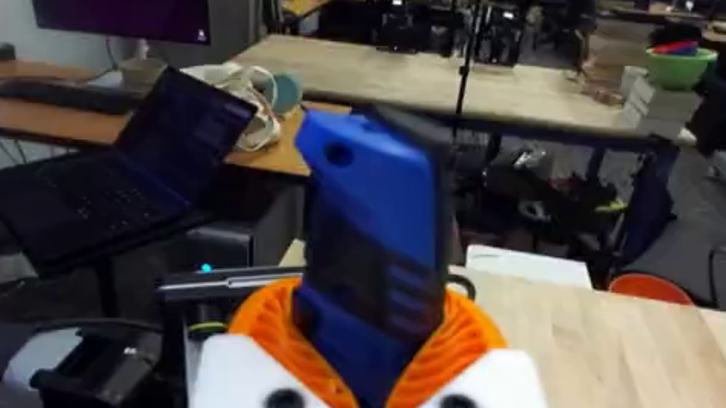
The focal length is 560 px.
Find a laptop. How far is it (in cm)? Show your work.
Location: (83, 203)
Opposite edges: (17, 237), (251, 104)
Span in pixels = sqrt((251 - 17)**2 + (237 - 104)**2) = 269 px
True span ~ 40.9 cm
Distance = focal length * true span / span in pixels = 560 * 40.9 / 269 = 85.1 cm
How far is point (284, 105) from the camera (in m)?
1.697
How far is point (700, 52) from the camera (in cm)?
203.4
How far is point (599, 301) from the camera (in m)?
0.838
